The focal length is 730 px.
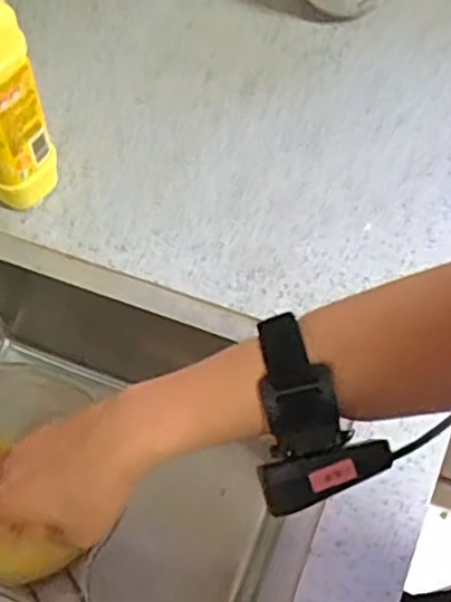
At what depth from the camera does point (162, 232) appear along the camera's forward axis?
0.659 metres

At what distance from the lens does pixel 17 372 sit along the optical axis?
499 mm

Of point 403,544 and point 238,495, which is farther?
point 238,495

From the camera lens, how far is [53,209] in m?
0.671

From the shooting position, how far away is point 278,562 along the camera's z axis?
0.528 metres

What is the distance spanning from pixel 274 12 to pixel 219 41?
58 millimetres

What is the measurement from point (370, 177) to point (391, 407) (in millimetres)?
362

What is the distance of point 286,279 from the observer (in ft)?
2.129

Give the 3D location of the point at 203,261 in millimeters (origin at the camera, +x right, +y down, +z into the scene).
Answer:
(-20, -31, 649)

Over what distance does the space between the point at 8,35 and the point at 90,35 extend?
23.7 cm

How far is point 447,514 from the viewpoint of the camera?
1.351 m

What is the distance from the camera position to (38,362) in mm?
777

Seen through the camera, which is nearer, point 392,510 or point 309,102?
point 392,510

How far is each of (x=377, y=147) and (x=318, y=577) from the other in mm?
391

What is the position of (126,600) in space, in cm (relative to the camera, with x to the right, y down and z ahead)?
(-9.7, 29.5, 68.2)

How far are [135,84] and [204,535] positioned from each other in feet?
1.449

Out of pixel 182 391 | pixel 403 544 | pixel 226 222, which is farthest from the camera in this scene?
pixel 226 222

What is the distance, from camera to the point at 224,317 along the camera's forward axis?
2.066 ft

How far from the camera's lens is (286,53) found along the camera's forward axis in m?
0.760

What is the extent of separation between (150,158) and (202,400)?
1.229ft

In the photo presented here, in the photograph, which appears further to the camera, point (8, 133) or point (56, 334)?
point (56, 334)

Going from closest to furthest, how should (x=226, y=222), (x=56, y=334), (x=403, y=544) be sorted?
(x=403, y=544) → (x=226, y=222) → (x=56, y=334)

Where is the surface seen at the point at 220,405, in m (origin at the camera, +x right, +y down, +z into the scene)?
(-0.003, 0.054, 0.372)
